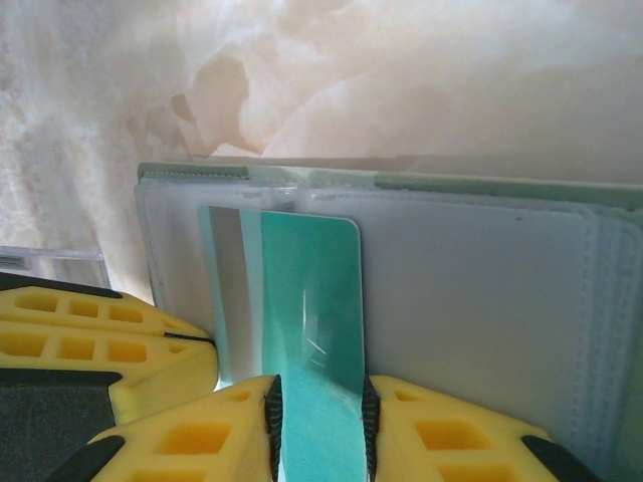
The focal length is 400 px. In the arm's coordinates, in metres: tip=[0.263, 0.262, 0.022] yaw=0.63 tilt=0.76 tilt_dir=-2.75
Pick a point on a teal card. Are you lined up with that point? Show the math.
Teal card: at (284, 270)
Where the gripper would land if lowered vertically: (335, 386)
Gap right in the picture ≈ -0.016 m
Gap up in the picture ≈ 0.027 m
Picture right, in the arm's axes = (cos(yaw), sin(yaw)) = (cos(0.63), sin(0.63)) = (0.808, 0.589)
Picture up, in the arm's axes = (-sin(yaw), cos(yaw)) = (-0.589, 0.808)
Move = gap right × picture right + gap up × picture up = -0.016 × (0.808, 0.589) + 0.027 × (-0.589, 0.808) = (-0.029, 0.012) m
Goal = tip + move = (0.263, 0.262) + (-0.029, 0.012) = (0.234, 0.274) m
Length of the move = √((-0.029)² + 0.012²) = 0.031 m
Lined up (within 0.02 m)? 0.031 ≥ 0.02, so no
